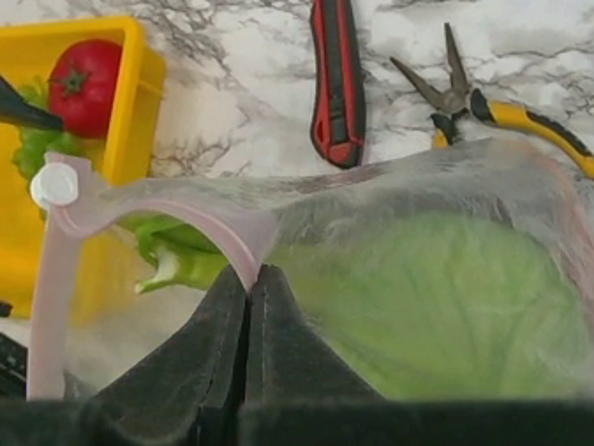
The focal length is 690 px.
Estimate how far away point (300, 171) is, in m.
0.525
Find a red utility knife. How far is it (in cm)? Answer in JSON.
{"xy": [339, 101], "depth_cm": 50.2}
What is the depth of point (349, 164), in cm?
49.5
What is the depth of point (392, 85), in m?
0.505
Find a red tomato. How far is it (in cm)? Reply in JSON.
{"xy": [85, 74], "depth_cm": 55.0}
